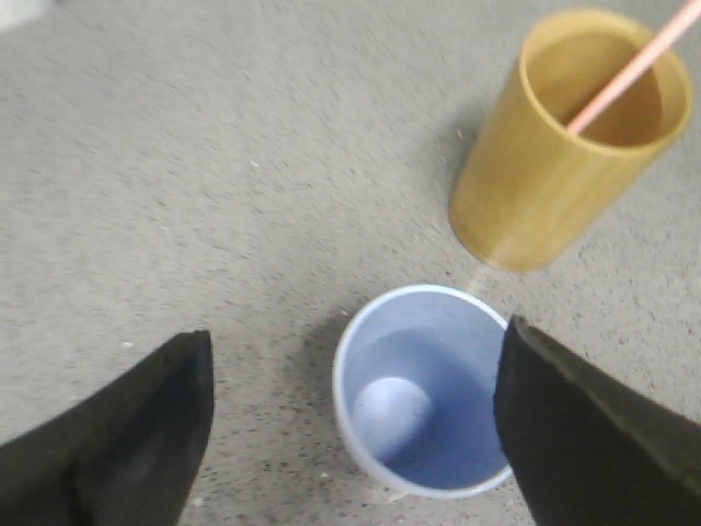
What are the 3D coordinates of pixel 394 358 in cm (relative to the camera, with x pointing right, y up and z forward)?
(2.3, -6.4, 28.4)

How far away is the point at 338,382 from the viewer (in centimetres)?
20.0

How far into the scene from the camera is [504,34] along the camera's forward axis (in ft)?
1.444

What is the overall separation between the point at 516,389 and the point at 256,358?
22.3 centimetres

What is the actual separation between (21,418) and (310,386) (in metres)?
0.152

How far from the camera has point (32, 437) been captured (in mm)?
72

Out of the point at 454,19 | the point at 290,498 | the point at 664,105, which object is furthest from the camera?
the point at 454,19

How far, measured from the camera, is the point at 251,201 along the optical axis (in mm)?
352

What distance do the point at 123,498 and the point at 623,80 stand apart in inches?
10.11

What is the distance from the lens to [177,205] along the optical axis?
1.136 feet

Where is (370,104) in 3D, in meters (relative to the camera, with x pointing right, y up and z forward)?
(0.014, 0.099, 0.396)

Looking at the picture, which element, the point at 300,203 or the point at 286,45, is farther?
the point at 286,45

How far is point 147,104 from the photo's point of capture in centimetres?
37.9

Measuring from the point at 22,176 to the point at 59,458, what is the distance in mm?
336

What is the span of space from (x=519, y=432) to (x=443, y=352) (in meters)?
0.157

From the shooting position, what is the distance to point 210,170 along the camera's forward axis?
0.360 meters

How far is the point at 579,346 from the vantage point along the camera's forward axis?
0.325 meters

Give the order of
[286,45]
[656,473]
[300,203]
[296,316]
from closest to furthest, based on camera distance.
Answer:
[656,473], [296,316], [300,203], [286,45]

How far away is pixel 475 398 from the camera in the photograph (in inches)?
9.80

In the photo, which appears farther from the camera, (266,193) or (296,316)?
(266,193)

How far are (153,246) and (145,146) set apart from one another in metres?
0.076

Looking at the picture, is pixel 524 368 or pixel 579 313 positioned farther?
pixel 579 313

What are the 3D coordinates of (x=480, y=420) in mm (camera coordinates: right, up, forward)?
(57, -81, 241)
